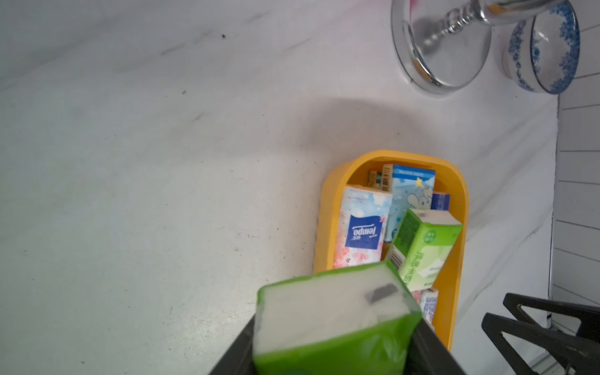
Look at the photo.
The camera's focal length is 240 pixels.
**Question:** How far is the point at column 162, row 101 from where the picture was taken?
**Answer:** The depth is 207 mm.

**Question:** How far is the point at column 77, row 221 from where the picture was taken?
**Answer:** The depth is 202 mm.

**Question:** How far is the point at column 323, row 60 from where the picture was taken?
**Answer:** The depth is 241 mm.

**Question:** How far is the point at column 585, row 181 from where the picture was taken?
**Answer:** The depth is 385 mm.

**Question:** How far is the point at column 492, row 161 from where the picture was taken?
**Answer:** The depth is 342 mm.

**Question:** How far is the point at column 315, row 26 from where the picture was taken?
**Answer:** The depth is 234 mm.

